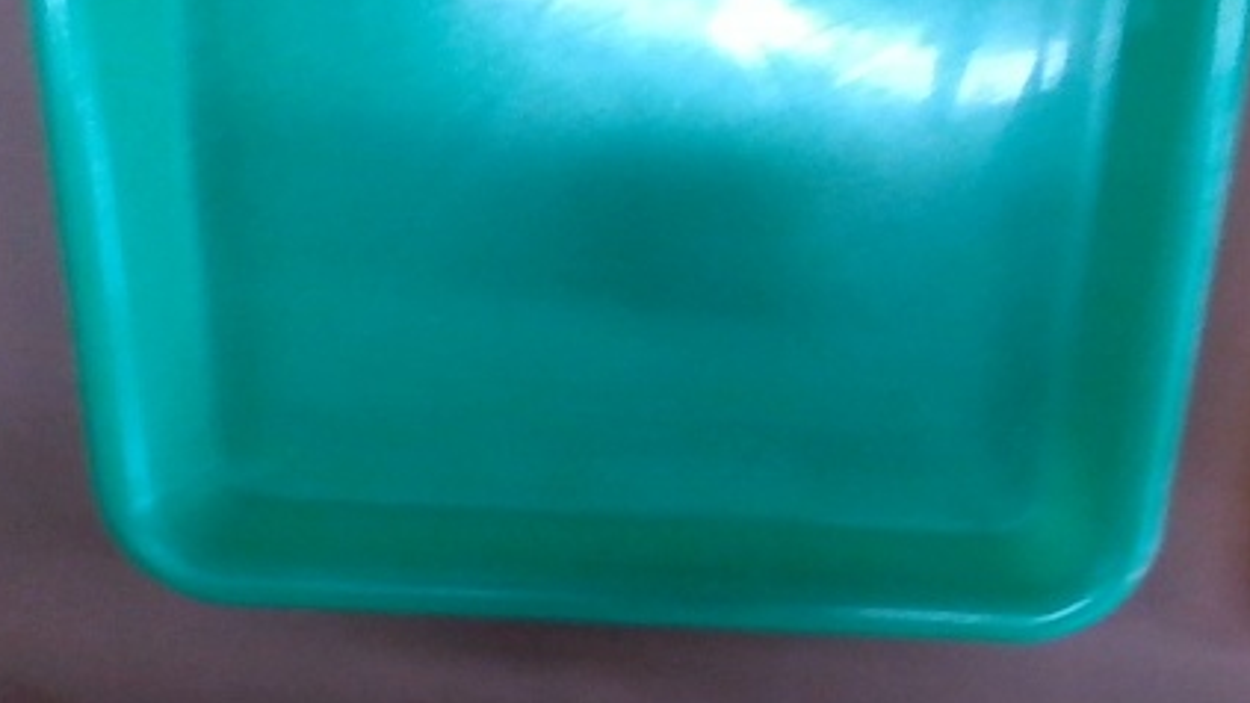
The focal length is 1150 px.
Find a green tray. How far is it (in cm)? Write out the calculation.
Location: (633, 217)
Edges: (63, 224), (1216, 224)
Apparent span = 1216 - 63 = 1153 px
Actual span ≈ 24.9 cm
Distance from the camera = focal length * actual span / apparent span = 1150 * 24.9 / 1153 = 24.8 cm
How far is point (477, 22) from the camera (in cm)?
25.5
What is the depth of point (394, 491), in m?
0.294
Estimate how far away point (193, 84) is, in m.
0.260
